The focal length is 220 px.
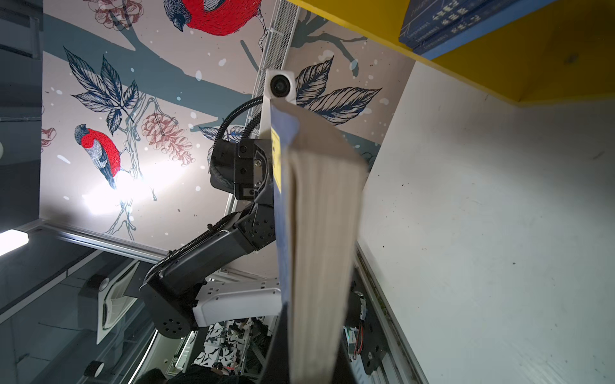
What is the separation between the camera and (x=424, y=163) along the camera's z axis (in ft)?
1.311

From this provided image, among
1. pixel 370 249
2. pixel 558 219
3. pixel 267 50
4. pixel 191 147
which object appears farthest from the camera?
pixel 191 147

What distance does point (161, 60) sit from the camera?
592mm

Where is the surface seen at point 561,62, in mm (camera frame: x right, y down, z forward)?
(258, -120, 219)

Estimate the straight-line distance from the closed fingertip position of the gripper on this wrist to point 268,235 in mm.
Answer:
253

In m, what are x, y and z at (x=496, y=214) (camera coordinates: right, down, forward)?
(0.219, 0.027, 0.249)

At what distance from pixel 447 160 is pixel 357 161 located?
0.366m

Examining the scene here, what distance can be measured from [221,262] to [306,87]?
0.491 metres

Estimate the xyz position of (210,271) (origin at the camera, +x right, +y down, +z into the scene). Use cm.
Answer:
(-16.3, 13.1, 36.7)

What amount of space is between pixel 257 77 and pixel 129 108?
0.379 metres

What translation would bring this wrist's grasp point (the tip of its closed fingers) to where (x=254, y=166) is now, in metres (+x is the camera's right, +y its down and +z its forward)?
(-0.057, -0.074, 0.146)

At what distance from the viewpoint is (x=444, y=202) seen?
329 millimetres

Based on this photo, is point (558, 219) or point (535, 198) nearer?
point (558, 219)

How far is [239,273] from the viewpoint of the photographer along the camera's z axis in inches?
30.49

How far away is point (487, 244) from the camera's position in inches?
9.79

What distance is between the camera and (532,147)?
233 millimetres

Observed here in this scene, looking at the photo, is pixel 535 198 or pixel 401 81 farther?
pixel 401 81

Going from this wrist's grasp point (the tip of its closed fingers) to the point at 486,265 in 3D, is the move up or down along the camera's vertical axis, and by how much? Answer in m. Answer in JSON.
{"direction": "down", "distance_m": 0.031}

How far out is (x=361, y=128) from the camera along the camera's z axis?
0.661m

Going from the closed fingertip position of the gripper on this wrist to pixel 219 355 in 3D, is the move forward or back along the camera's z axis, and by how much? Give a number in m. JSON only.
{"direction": "back", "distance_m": 0.030}

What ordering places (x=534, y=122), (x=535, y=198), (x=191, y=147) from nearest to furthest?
1. (x=535, y=198)
2. (x=534, y=122)
3. (x=191, y=147)

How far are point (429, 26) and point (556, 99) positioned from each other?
154 mm

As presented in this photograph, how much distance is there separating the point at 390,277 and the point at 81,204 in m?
0.928

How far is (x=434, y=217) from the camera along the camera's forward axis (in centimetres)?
33.9

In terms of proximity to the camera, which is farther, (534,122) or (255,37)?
(255,37)

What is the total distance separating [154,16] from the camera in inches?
22.18

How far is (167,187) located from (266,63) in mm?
473
